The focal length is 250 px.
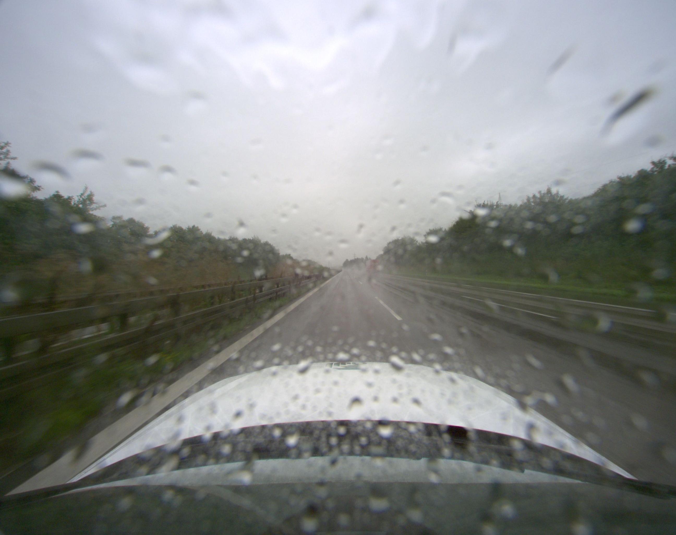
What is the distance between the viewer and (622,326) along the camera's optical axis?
6.04 metres

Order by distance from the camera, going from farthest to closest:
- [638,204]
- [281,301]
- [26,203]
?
[26,203] > [638,204] > [281,301]

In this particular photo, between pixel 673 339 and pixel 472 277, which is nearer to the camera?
pixel 673 339

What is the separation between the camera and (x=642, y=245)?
1563cm

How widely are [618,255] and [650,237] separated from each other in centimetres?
200

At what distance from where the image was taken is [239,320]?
7113 millimetres

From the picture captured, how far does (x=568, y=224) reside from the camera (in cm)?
2225

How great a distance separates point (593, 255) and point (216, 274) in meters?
25.1

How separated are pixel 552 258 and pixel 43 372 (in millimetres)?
29417

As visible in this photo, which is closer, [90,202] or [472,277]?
[472,277]

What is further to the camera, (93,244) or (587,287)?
(93,244)

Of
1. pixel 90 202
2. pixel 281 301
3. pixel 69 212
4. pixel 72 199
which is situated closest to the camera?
pixel 281 301

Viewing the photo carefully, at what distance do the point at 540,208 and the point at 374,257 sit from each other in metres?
45.8

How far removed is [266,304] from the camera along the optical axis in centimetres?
954

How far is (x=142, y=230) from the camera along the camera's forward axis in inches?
1550

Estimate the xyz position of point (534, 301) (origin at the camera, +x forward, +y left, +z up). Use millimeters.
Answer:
(10492, -7948, -1460)

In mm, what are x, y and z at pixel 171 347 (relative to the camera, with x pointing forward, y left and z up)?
(3971, 2693, -1266)

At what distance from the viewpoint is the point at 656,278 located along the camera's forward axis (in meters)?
13.8

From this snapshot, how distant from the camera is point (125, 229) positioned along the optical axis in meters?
36.5

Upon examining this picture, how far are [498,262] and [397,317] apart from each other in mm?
26937

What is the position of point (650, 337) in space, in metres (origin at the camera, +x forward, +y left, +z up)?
(5.02, -6.10, -1.40)

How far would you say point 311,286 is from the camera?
2008cm

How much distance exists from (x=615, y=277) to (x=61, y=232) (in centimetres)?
4765
